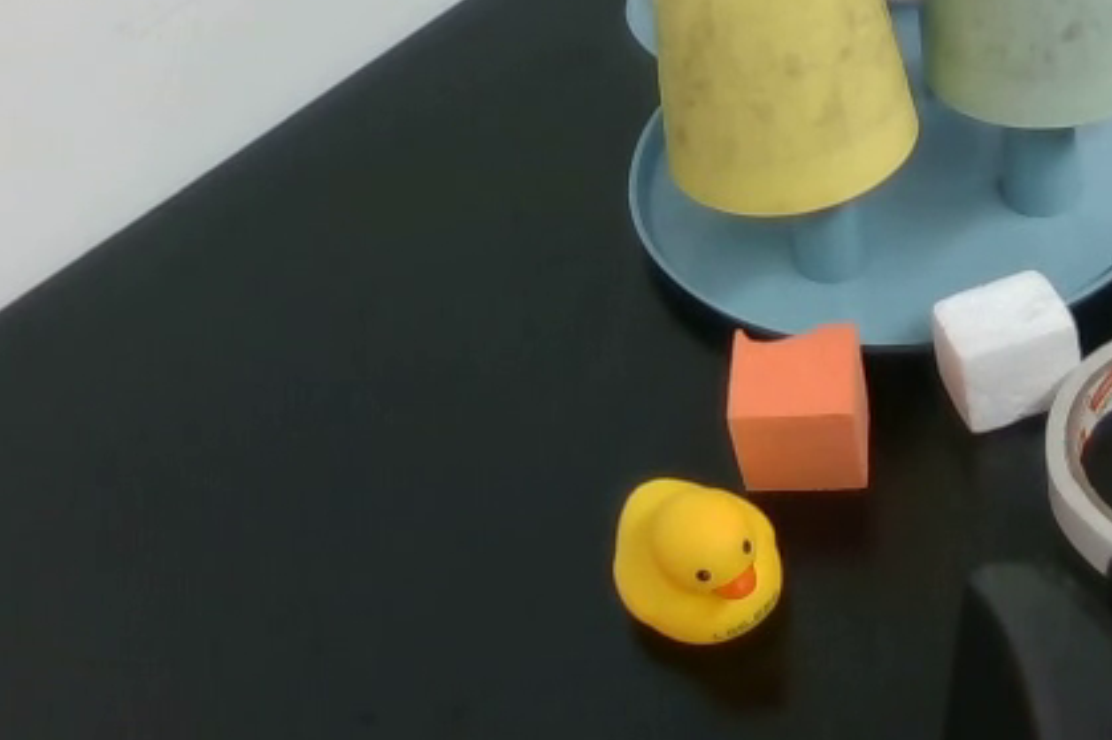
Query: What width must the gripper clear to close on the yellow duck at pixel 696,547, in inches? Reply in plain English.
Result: The width of the yellow duck at pixel 696,547 is 1.9 inches.
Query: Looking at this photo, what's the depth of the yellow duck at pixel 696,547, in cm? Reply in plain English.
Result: The range from the camera to the yellow duck at pixel 696,547 is 45.7 centimeters.
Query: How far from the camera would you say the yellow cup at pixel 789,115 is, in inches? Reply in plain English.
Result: Seen from the camera, the yellow cup at pixel 789,115 lies at a depth of 19.2 inches.
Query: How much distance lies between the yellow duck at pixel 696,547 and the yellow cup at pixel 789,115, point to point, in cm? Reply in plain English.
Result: The distance of the yellow duck at pixel 696,547 from the yellow cup at pixel 789,115 is about 13.4 centimeters.
